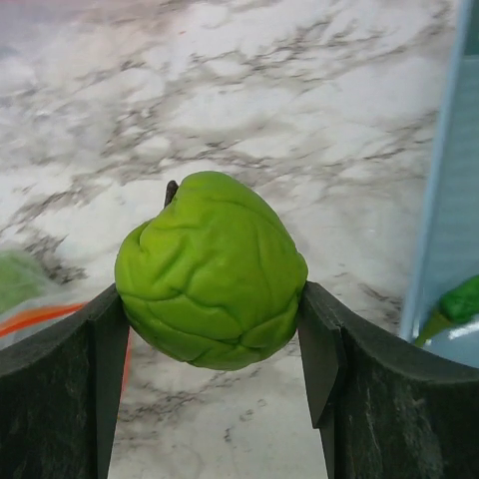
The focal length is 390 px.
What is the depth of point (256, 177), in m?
0.356
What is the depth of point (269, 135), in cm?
36.5
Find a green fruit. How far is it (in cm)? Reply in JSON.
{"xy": [210, 259], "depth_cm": 11.7}
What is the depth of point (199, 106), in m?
0.404
